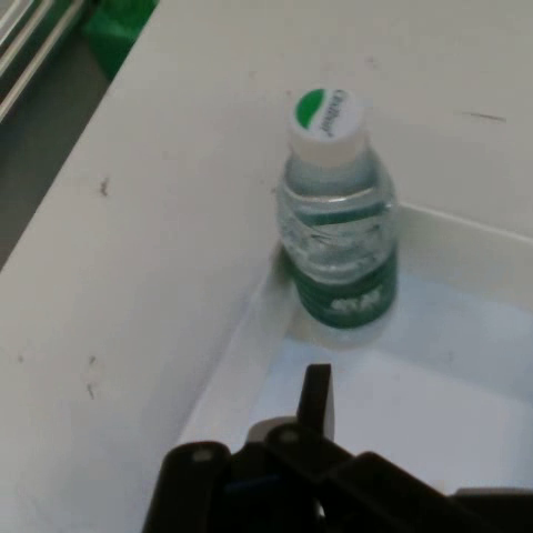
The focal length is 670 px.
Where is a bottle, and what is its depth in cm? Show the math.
Pixel: (333, 222)
Opposite edges: (277, 210), (396, 207)
Apparent size = √((396 - 277)² + (210 - 207)²) = 119 px
Real size ≈ 5.7 cm
Distance from the camera = focal length × real size / apparent size = 670 × 5.7 / 119 = 32.1 cm
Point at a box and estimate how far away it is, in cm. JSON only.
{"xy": [522, 278], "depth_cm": 39.1}
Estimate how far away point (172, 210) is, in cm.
48.3
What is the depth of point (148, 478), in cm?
38.5
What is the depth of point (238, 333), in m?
0.356
